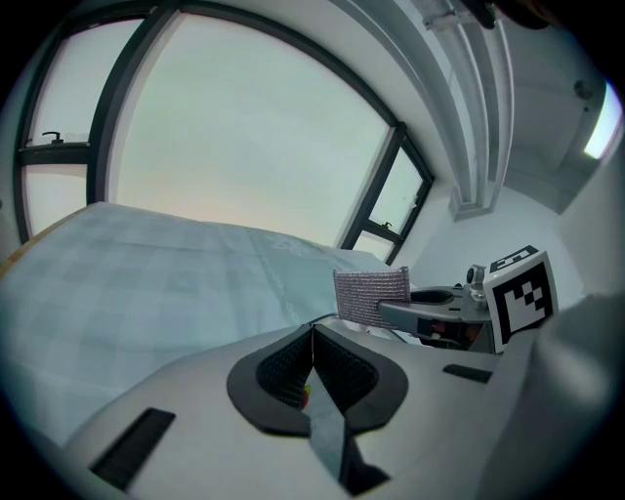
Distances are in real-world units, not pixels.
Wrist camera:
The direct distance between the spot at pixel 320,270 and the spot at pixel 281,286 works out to 0.171 m.
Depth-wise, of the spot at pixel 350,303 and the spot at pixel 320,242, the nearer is the spot at pixel 350,303.
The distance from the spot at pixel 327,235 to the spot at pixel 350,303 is 0.971 m.
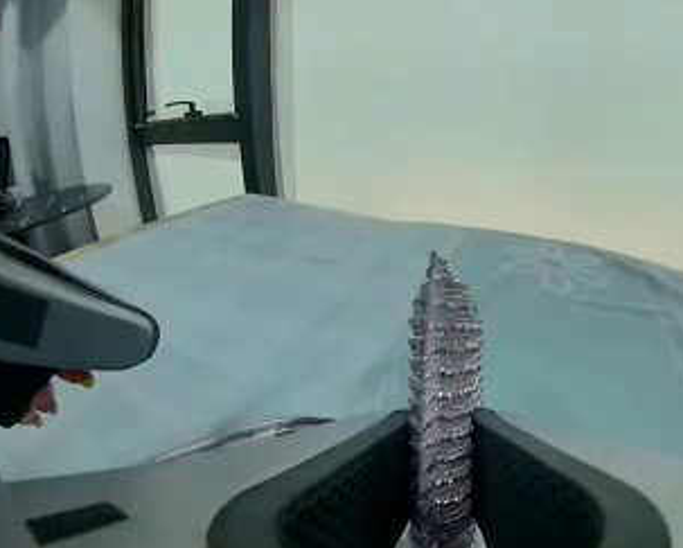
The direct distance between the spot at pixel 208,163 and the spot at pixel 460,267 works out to 1.288 m.
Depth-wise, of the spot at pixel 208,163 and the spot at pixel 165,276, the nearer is the spot at pixel 165,276.
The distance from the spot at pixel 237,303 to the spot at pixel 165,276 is 0.152 m.
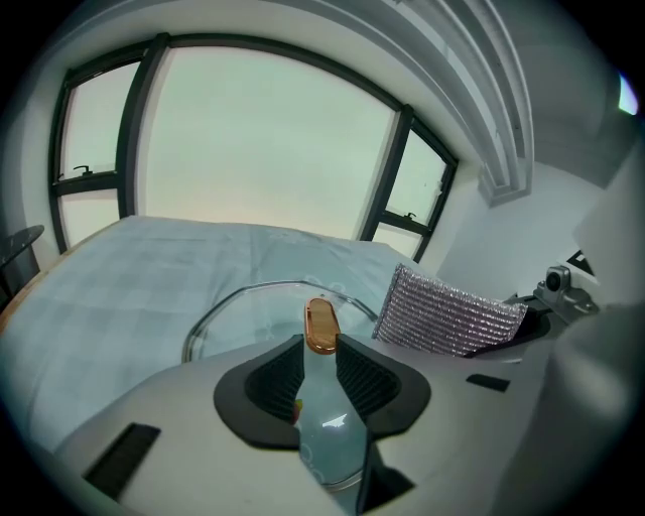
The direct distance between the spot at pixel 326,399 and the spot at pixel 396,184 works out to 1.382 m.
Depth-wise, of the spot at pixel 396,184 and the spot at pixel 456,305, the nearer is the spot at pixel 456,305.
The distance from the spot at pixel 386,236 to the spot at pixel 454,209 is 0.861 m.
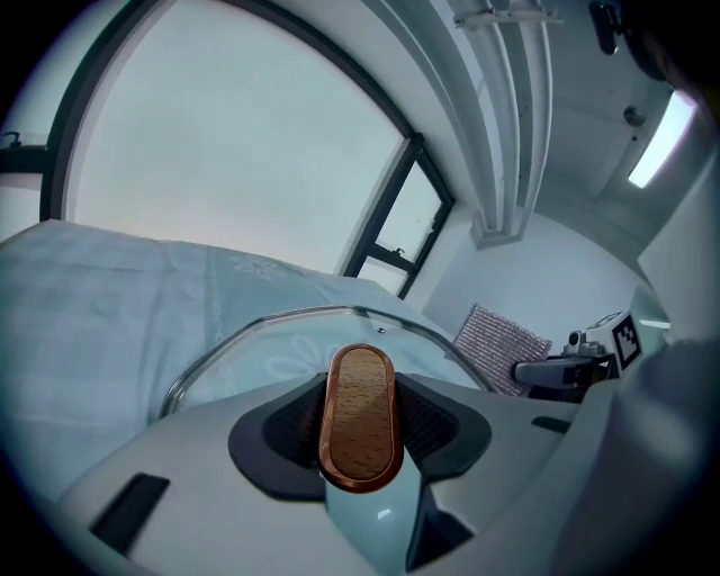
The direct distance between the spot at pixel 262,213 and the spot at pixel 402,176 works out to 0.907 m.
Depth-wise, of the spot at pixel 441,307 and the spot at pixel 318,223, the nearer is the spot at pixel 318,223.
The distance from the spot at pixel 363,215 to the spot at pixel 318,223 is 0.335 m.
